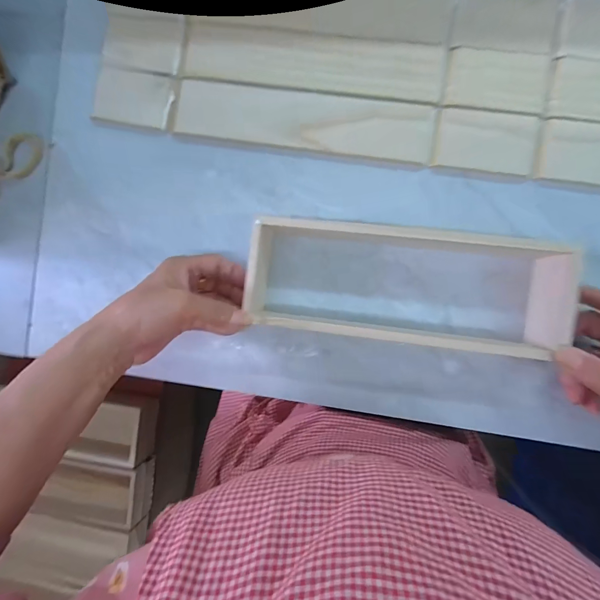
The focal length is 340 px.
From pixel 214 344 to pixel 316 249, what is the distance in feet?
0.48

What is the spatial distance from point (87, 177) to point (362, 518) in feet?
1.42

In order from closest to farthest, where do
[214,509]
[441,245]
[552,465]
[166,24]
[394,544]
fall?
1. [394,544]
2. [214,509]
3. [441,245]
4. [166,24]
5. [552,465]

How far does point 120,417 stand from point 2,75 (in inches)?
18.91

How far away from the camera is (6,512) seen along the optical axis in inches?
9.45

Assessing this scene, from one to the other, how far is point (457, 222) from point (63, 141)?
44.8 cm

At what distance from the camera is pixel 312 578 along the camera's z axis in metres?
0.14

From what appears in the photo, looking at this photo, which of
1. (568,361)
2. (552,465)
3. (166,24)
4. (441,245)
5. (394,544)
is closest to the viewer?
(394,544)

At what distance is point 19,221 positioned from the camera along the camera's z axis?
0.41m

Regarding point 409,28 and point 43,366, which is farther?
point 409,28

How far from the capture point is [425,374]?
0.36 metres

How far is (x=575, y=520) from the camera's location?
2.400ft

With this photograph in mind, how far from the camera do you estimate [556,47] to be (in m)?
0.33

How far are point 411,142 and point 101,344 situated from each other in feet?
1.12

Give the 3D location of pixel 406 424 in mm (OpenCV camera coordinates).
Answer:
(116, 135, 372)

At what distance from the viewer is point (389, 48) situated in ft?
1.15

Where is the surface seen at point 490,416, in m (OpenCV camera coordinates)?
(0.190, 0.115, 0.341)

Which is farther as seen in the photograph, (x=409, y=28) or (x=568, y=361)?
(x=409, y=28)

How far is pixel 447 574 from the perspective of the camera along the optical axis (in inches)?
5.71

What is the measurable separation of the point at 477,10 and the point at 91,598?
0.55 metres

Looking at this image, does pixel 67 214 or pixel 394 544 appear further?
pixel 67 214

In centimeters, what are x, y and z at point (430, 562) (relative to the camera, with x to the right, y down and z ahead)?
(5.7, 11.4, 14.9)

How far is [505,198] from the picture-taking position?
339mm
